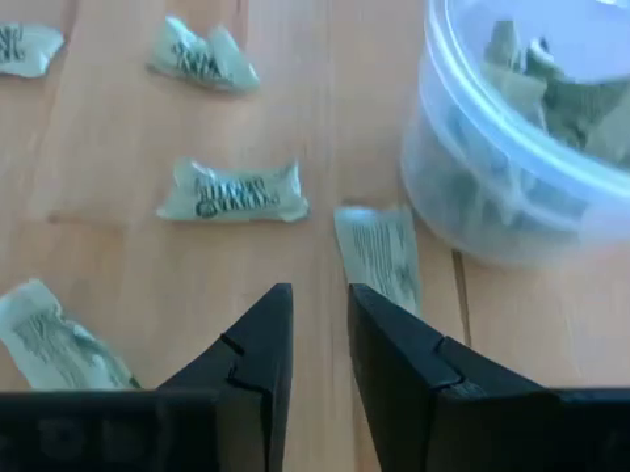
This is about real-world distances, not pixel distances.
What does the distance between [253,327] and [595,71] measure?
16.3 centimetres

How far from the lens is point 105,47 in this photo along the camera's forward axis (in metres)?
0.201

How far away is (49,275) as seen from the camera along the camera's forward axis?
0.157 meters

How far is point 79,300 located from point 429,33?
14.7cm

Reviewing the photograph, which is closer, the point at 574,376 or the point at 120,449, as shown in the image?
the point at 120,449

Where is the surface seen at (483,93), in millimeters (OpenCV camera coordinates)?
(38, -32, 99)

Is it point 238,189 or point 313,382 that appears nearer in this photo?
point 313,382

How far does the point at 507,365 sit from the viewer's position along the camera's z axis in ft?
0.524

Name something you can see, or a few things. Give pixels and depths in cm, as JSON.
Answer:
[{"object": "loose packet", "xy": [377, 256], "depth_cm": 16.7}]

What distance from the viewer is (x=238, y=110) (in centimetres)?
19.3

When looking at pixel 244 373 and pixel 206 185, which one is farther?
pixel 206 185

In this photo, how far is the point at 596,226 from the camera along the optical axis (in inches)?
4.35

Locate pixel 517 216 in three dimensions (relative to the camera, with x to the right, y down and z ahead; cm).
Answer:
(5.6, -0.5, 12.3)

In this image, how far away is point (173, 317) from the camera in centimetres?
15.5

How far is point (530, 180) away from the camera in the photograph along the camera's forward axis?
0.341 ft

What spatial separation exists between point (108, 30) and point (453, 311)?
207 millimetres

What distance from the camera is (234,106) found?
0.635 ft

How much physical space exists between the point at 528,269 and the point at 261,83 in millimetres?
141
